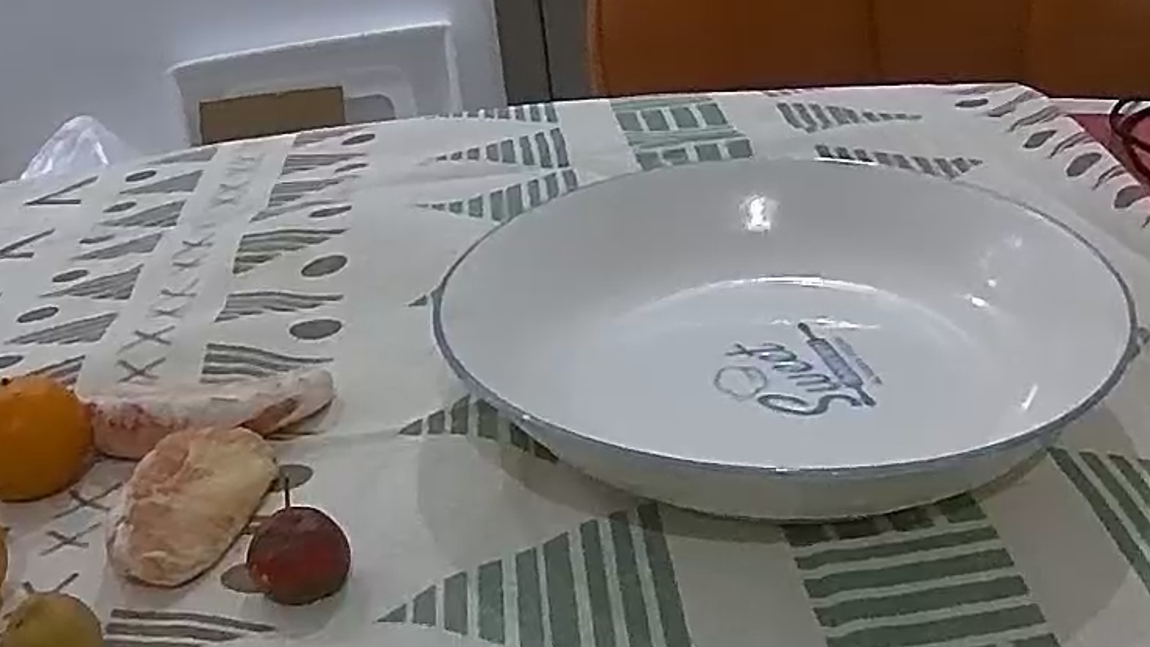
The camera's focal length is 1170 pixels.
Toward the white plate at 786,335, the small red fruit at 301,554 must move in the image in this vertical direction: up.
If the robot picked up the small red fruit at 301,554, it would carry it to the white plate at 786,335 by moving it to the right in the frame.
